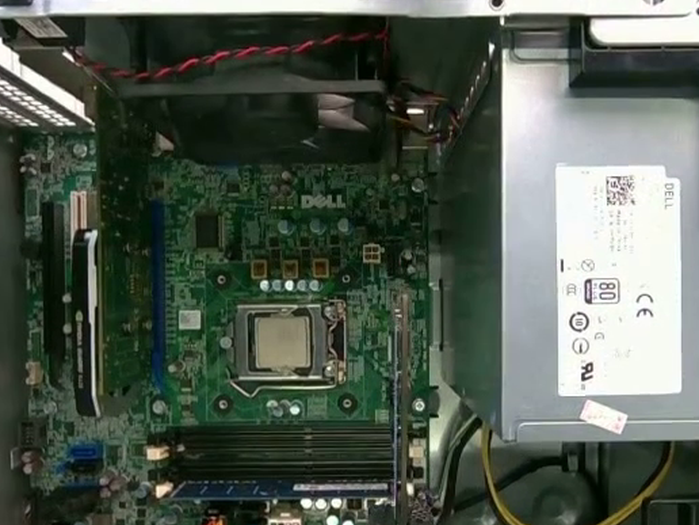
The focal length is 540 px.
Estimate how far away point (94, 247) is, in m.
0.25
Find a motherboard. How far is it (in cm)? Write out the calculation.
Location: (216, 308)
Endpoints: (27, 318), (428, 322)
Span in pixels = √((428 - 27)² + (322 - 318)²) = 401 px
Physical span ≈ 24.4 cm
Distance = focal length × physical span / span in pixels = 540 × 24.4 / 401 = 32.9 cm
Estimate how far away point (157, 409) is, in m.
0.32
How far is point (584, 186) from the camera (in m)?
0.18
